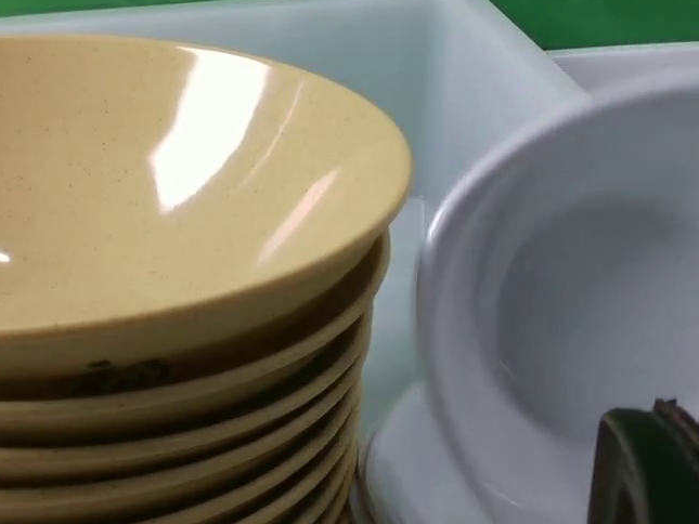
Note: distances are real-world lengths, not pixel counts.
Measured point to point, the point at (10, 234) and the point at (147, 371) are 16 cm apart.
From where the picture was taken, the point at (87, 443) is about 22 cm away.
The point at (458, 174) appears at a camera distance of 65 cm.
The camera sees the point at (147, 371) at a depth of 22 cm.
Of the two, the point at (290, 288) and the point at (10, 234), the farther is the point at (10, 234).
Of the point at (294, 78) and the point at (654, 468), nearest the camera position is the point at (654, 468).
